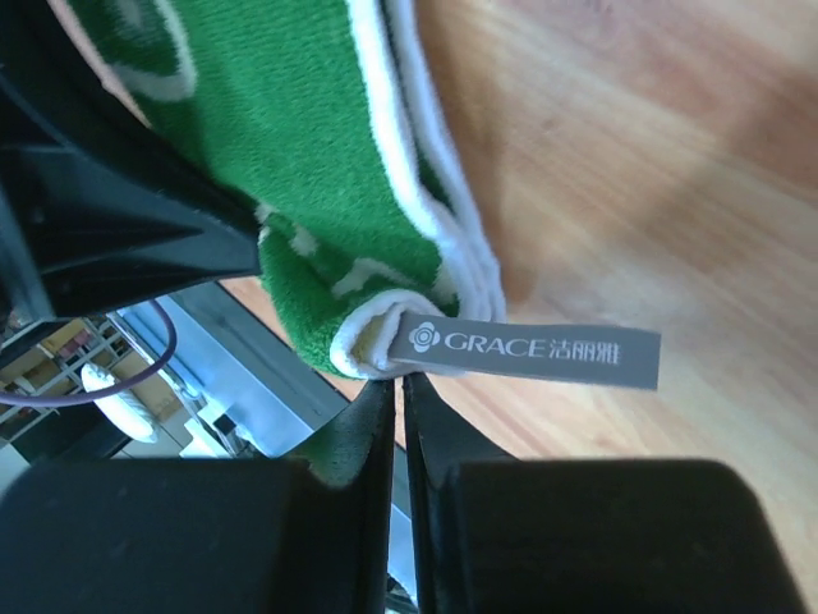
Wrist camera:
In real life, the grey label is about 0.057m long.
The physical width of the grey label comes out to 0.011m.
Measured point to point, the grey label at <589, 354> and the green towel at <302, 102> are 0.087m apart.
